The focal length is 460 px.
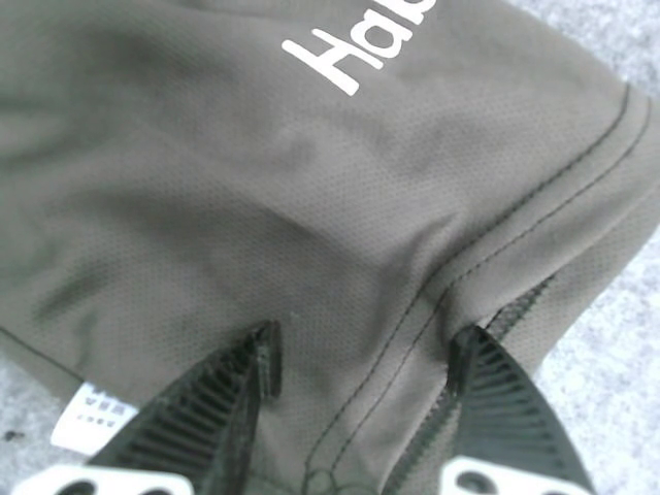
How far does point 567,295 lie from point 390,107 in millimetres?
70

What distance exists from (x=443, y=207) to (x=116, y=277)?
3.53 inches

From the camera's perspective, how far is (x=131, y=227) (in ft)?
0.408

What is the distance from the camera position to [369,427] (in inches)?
4.86

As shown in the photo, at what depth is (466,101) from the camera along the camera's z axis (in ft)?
0.413

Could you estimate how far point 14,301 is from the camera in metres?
0.121

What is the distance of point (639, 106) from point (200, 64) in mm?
122

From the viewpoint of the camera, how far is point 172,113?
0.411 feet

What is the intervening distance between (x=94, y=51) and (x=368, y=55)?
7.4 cm

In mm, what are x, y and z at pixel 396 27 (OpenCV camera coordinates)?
(16, -61, 130)

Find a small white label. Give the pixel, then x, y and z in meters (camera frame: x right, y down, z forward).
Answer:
(93, 421), at (-0.064, 0.045, 0.122)

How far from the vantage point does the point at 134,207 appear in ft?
0.406

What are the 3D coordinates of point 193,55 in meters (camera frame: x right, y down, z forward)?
(-0.038, -0.051, 0.123)

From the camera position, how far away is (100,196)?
0.405 feet

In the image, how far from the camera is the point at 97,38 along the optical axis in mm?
124
